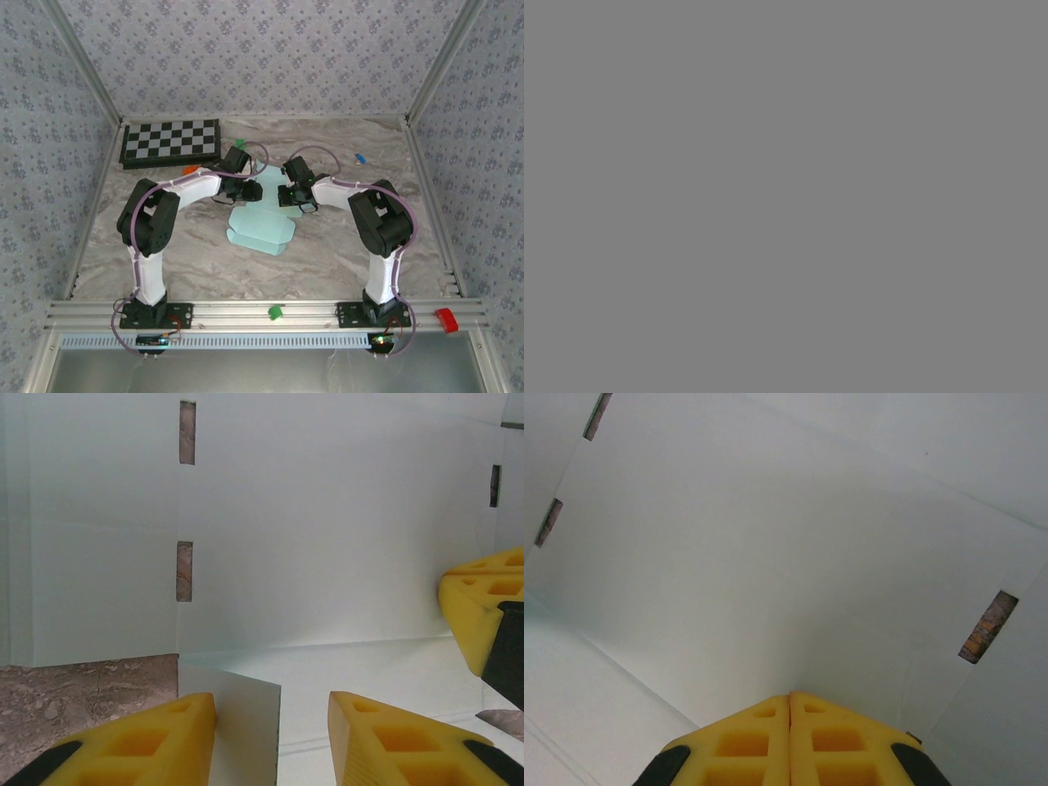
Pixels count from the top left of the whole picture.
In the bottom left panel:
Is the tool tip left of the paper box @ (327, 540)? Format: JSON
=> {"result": true}
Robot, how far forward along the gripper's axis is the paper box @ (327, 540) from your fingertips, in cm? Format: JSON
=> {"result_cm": 5.4}
